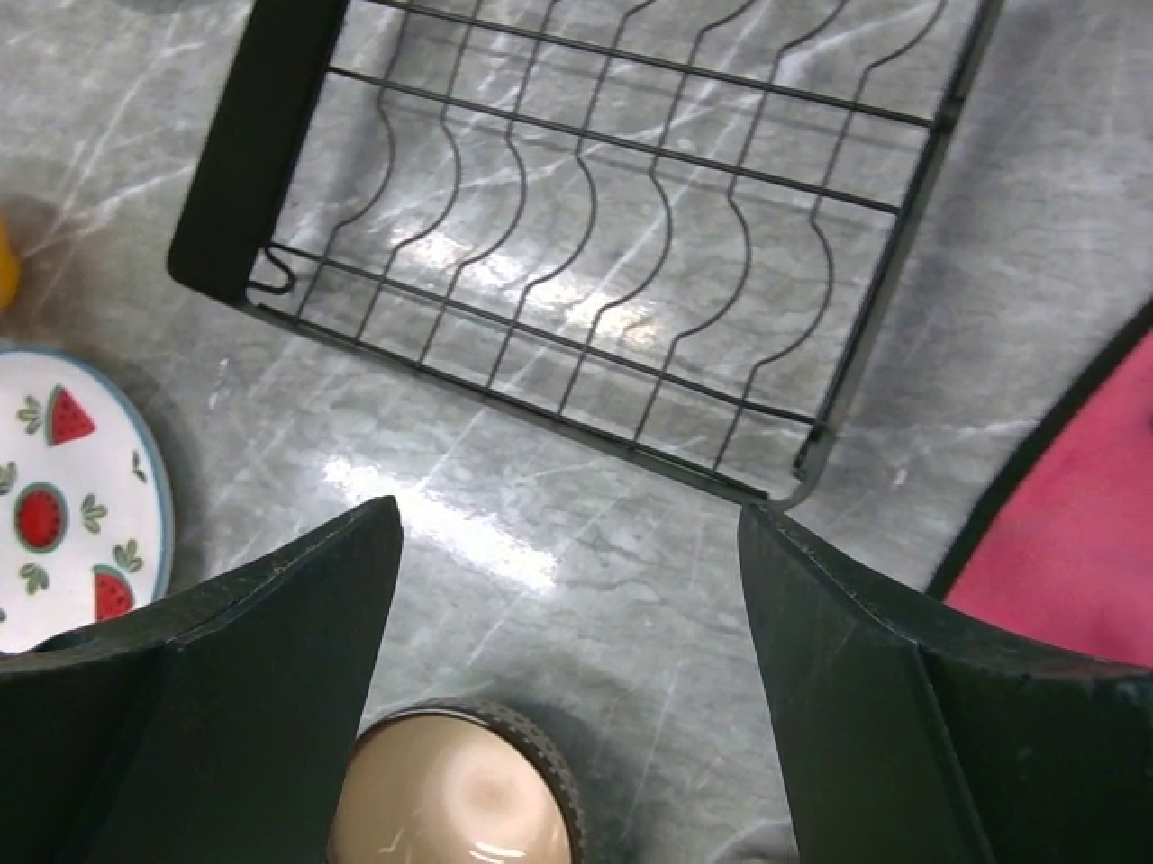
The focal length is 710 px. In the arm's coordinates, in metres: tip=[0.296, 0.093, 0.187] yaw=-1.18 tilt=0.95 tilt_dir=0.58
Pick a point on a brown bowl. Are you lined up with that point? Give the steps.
Brown bowl: pixel (454, 778)
Where the gripper would land if it went straight down: (686, 489)
Error right in the image: about -0.110 m
Error up in the image: about -0.138 m
Image right, in the arm's axes = (cos(yaw), sin(yaw)) = (cos(-1.18), sin(-1.18)) = (0.381, -0.925)
Image up, in the arm's axes = (-sin(yaw), cos(yaw)) = (0.925, 0.381)
Move = error right * image right + error up * image up = -0.110 * (0.381, -0.925) + (-0.138) * (0.925, 0.381) = (-0.170, 0.049) m
Target = tip + move = (0.296, 0.093) + (-0.170, 0.049) = (0.126, 0.142) m
Distance to move = sqrt((-0.170)^2 + 0.049^2) = 0.177 m
Lined up (within 0.02 m)? 0.177 >= 0.02, so no
